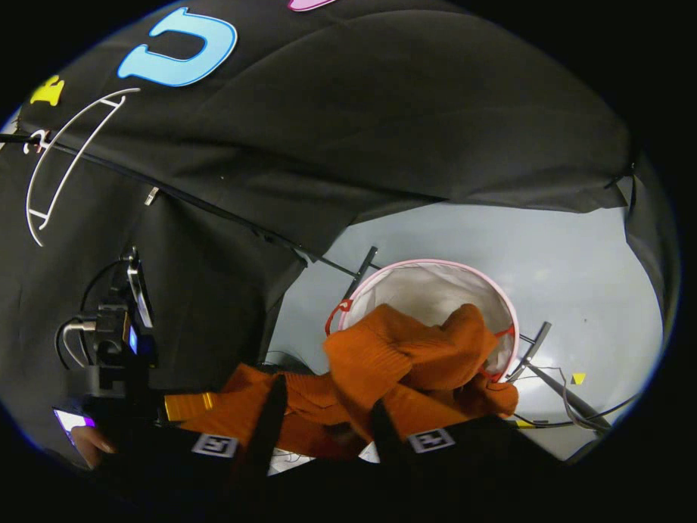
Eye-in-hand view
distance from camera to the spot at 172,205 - 74.9 centimeters
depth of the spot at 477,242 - 83.1 centimeters
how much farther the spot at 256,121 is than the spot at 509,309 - 20.4 centimeters
